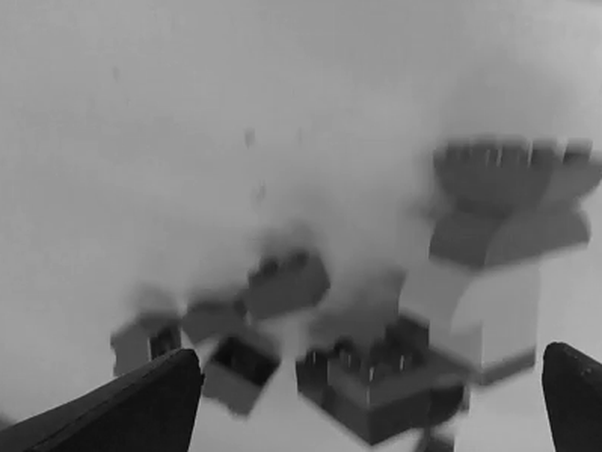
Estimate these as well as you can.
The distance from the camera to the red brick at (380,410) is 0.25 m.
